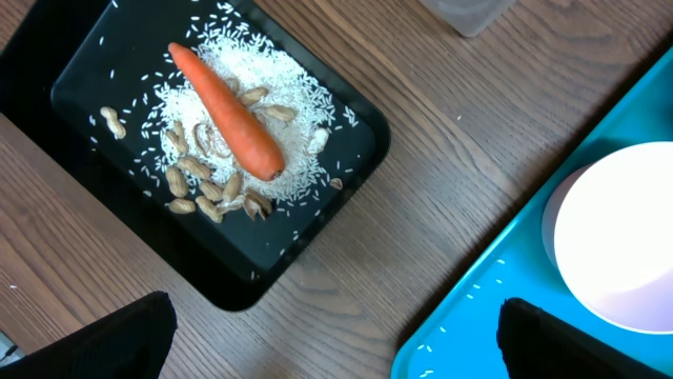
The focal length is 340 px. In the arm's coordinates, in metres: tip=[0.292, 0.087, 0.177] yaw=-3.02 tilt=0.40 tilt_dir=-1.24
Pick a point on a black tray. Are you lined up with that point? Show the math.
Black tray: at (53, 63)
Where the gripper would land: (356, 217)
Gap right in the image ≈ -0.258 m
Gap up in the image ≈ 0.126 m
Image right, in the arm's axes = (cos(yaw), sin(yaw)) = (cos(-3.02), sin(-3.02)) = (-0.993, -0.121)
Image up, in the arm's axes = (-sin(yaw), cos(yaw)) = (0.121, -0.993)
Move = gap right × image right + gap up × image up = -0.258 × (-0.993, -0.121) + 0.126 × (0.121, -0.993) = (0.271, -0.094) m
New position = tip + move = (0.292, 0.087) + (0.271, -0.094) = (0.563, -0.007) m
Length of the move = √(0.271² + (-0.094)²) = 0.287 m
Lined up (within 0.02 m)? 0.287 ≥ 0.02, so no
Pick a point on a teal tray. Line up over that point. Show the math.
Teal tray: at (449, 351)
Where the gripper would land: (356, 217)
Gap right in the image ≈ 0.077 m
Gap up in the image ≈ -0.107 m
Image right, in the arm's axes = (cos(yaw), sin(yaw)) = (cos(-3.02), sin(-3.02)) = (-0.993, -0.121)
Image up, in the arm's axes = (-sin(yaw), cos(yaw)) = (0.121, -0.993)
Move = gap right × image right + gap up × image up = 0.077 × (-0.993, -0.121) + (-0.107) × (0.121, -0.993) = (-0.089, 0.097) m
New position = tip + move = (0.292, 0.087) + (-0.089, 0.097) = (0.203, 0.184) m
Length of the move = √((-0.089)² + 0.097²) = 0.132 m
Lined up already (within 0.02 m)? 0.132 ≥ 0.02, so no
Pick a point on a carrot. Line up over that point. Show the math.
Carrot: at (256, 151)
Where the gripper would land: (356, 217)
Gap right in the image ≈ -0.070 m
Gap up in the image ≈ 0.052 m
Image right, in the arm's axes = (cos(yaw), sin(yaw)) = (cos(-3.02), sin(-3.02)) = (-0.993, -0.121)
Image up, in the arm's axes = (-sin(yaw), cos(yaw)) = (0.121, -0.993)
Move = gap right × image right + gap up × image up = -0.070 × (-0.993, -0.121) + 0.052 × (0.121, -0.993) = (0.076, -0.043) m
New position = tip + move = (0.292, 0.087) + (0.076, -0.043) = (0.368, 0.044) m
Length of the move = √(0.076² + (-0.043)²) = 0.087 m
Lined up already (within 0.02 m)? 0.087 ≥ 0.02, so no
